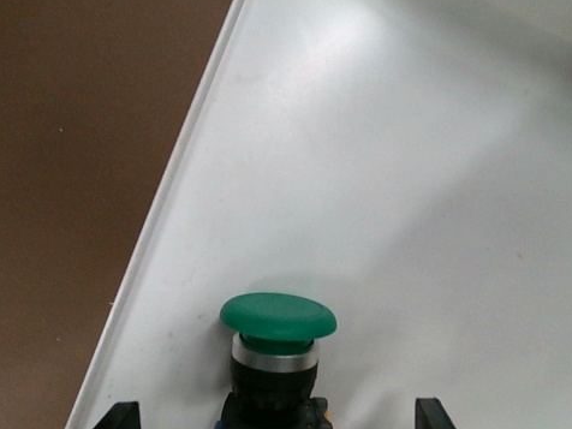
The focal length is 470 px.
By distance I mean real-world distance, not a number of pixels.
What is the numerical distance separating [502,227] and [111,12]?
0.716ft

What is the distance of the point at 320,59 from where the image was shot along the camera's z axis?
6.83 inches

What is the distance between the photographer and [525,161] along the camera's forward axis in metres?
0.17

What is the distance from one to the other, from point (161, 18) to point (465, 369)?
0.22 m

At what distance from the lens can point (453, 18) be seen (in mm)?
173

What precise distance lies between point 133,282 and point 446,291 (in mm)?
119

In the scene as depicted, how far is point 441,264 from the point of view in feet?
0.58

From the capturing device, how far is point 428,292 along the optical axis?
0.580 feet

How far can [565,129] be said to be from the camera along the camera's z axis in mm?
175

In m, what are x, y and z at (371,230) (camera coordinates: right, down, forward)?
(0.033, 0.006, 0.176)

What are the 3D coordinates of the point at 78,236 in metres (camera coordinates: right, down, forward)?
(-0.111, 0.012, 0.254)

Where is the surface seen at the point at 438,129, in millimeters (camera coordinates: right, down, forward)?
(58, -32, 175)

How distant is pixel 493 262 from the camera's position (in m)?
0.18

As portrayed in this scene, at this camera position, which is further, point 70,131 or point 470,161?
point 70,131

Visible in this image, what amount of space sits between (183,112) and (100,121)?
0.142 feet

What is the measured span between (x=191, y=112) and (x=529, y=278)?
14.4 centimetres

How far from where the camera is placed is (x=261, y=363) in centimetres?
14.6

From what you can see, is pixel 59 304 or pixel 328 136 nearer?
pixel 328 136

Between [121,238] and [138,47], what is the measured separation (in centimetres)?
10.1

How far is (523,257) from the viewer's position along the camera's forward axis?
176 mm

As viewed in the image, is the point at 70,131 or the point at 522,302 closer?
the point at 522,302
